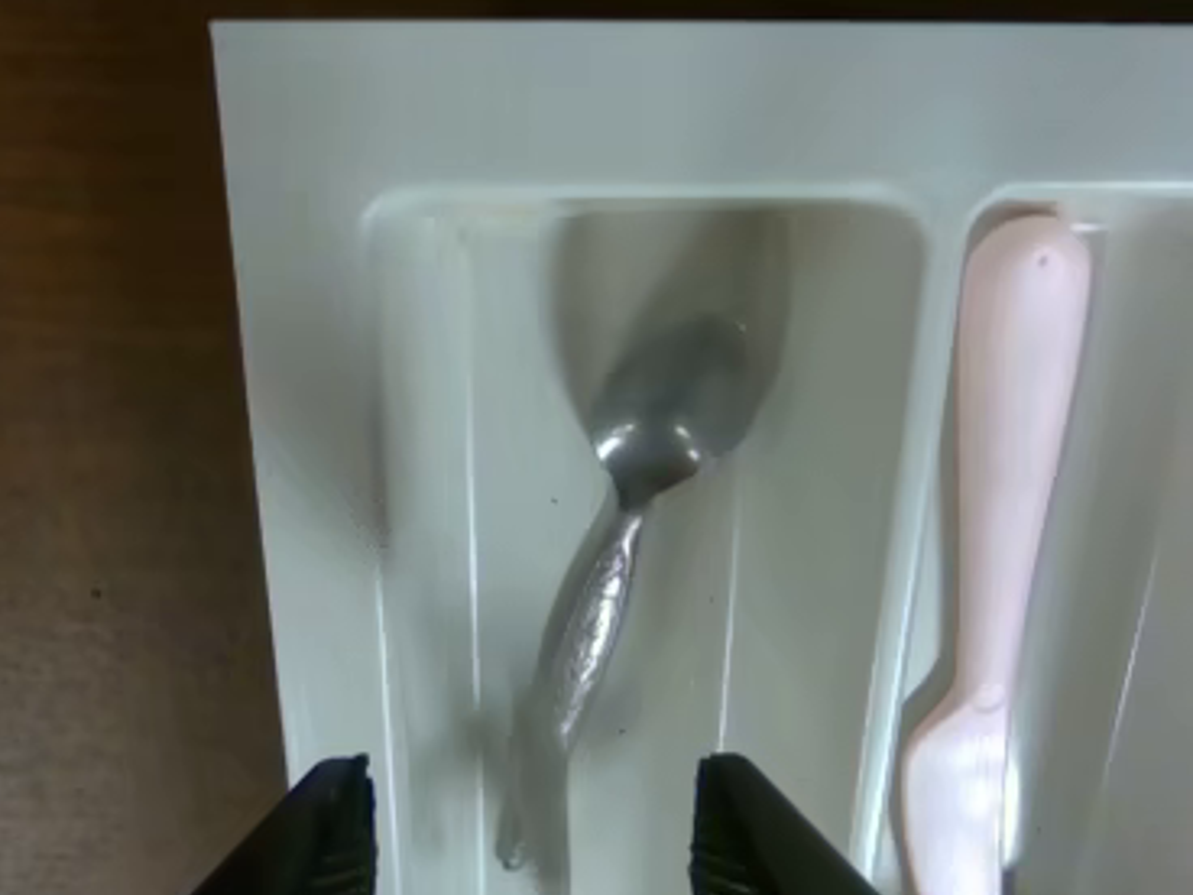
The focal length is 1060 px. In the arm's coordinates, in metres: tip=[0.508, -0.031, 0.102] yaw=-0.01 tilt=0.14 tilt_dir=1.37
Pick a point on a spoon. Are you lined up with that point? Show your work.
Spoon: pixel (679, 400)
Going straight down, the gripper lands at: (522, 440)
Error right in the picture ≈ 0.029 m
Error up in the picture ≈ 0.008 m
Picture right, in the arm's axes = (cos(yaw), sin(yaw)) = (cos(-0.01), sin(-0.01)) = (1.000, -0.010)
Picture up, in the arm's axes = (-sin(yaw), cos(yaw)) = (0.010, 1.000)
Move = error right · picture right + error up · picture up = 0.029 · (1.000, -0.010) + 0.008 · (0.010, 1.000) = (0.029, 0.008) m
New position = tip + move = (0.508, -0.031) + (0.029, 0.008) = (0.537, -0.023) m
Length of the move = √(0.029² + 0.008²) = 0.030 m
Lined up (within 0.02 m)? 0.030 ≥ 0.02, so no
